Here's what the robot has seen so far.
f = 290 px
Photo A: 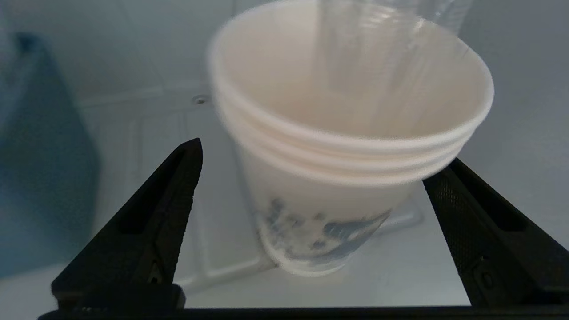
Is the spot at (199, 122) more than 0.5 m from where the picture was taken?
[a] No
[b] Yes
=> [a] No
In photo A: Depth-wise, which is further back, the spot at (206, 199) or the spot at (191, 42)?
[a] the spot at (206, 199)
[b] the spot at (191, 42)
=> [b] the spot at (191, 42)
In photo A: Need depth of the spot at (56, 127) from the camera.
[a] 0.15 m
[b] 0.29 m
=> [a] 0.15 m
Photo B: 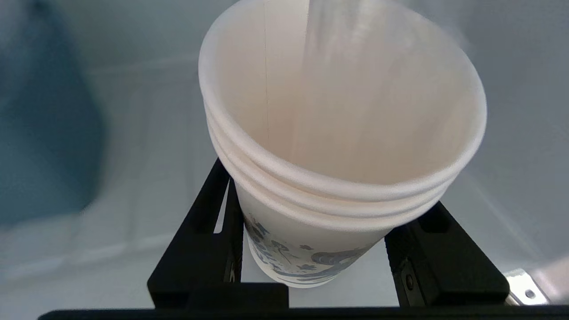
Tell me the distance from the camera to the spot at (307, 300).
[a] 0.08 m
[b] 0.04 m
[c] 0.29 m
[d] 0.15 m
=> [d] 0.15 m
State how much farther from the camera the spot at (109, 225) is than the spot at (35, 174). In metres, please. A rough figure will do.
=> 0.03 m.
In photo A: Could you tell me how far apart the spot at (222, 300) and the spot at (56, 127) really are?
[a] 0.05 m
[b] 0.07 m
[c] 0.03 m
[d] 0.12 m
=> [d] 0.12 m
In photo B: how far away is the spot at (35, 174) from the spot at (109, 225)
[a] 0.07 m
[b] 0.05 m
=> [b] 0.05 m
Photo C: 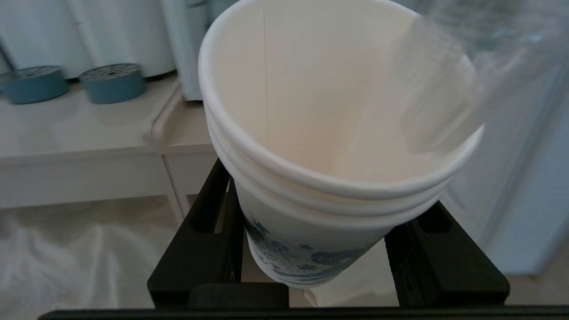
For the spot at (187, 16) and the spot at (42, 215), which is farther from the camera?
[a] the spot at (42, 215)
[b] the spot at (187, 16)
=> [a] the spot at (42, 215)
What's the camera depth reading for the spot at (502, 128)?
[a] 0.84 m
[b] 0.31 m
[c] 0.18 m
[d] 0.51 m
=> [d] 0.51 m
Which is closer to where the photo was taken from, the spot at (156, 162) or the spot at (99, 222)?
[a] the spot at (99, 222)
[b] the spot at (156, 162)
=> [b] the spot at (156, 162)
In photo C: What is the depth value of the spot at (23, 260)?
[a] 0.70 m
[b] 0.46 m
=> [a] 0.70 m
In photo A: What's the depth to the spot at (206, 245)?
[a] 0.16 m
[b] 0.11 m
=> [a] 0.16 m
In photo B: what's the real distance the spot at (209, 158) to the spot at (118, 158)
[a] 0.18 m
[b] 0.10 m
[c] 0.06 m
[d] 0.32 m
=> [c] 0.06 m
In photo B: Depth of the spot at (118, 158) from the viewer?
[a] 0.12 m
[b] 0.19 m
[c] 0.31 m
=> [b] 0.19 m
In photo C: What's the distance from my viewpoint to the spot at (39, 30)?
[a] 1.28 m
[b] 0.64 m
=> [b] 0.64 m
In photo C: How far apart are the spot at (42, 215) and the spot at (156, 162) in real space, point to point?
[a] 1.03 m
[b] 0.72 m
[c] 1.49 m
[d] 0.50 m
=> [d] 0.50 m
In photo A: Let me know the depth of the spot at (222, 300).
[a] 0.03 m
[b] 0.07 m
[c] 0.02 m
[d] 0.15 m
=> [d] 0.15 m
